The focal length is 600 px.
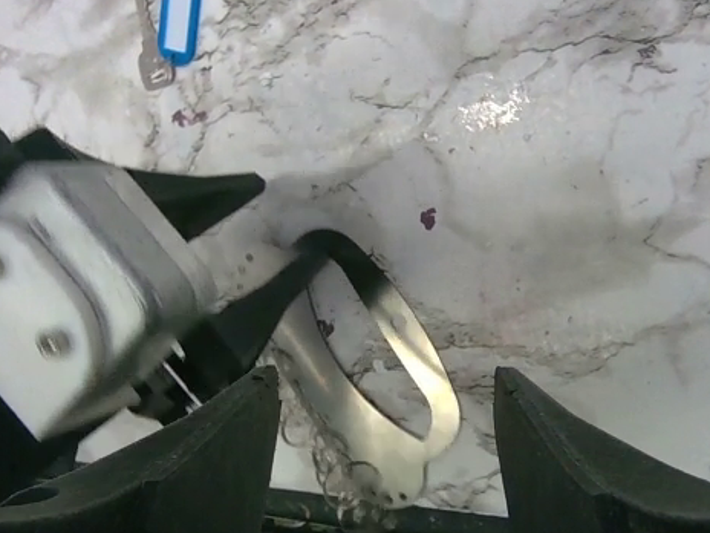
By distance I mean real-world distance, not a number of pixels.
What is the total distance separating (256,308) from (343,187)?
3.20 inches

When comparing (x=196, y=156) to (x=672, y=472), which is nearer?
(x=672, y=472)

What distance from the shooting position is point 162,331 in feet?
0.414

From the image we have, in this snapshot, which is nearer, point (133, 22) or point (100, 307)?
point (100, 307)

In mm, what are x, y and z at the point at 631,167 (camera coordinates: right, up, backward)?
(101, 36, -213)

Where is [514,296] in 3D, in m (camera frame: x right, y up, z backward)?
(0.067, -0.012, -0.245)

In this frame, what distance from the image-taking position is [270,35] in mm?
289

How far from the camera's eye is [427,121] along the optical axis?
0.253 metres

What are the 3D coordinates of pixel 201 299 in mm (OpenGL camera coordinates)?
(-33, -7, -132)

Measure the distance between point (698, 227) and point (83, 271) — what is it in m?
0.194

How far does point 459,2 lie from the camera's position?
0.238 m

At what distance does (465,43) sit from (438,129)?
0.035 meters

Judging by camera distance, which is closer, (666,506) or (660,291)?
(666,506)

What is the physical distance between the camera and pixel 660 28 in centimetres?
20.2

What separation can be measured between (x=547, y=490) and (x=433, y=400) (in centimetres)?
19.0

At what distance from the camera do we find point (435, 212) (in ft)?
0.847

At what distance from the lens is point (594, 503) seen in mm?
64

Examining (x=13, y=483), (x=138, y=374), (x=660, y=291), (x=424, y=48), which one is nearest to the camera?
(x=138, y=374)

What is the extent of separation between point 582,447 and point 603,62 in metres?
0.171

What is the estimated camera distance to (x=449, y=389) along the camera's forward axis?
0.269m

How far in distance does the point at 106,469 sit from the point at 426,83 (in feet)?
0.673

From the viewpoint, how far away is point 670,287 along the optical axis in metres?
0.212

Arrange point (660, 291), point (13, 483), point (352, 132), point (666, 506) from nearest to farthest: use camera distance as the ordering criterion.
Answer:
point (666, 506) → point (13, 483) → point (660, 291) → point (352, 132)
